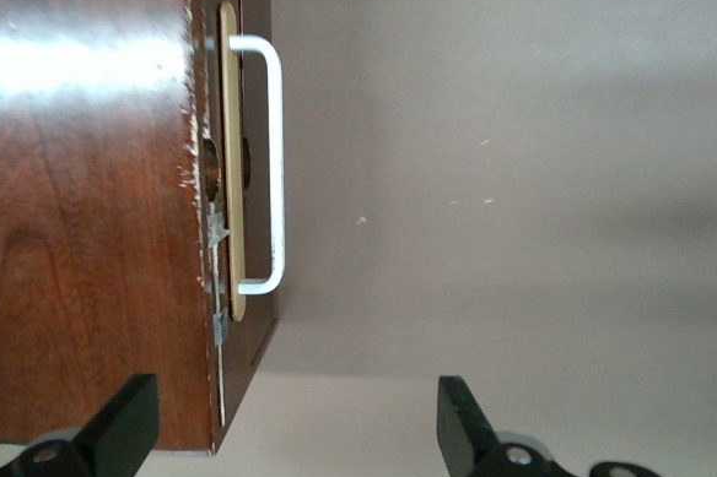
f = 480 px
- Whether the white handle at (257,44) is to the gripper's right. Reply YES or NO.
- NO
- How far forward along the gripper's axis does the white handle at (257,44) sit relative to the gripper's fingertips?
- 14.0 cm
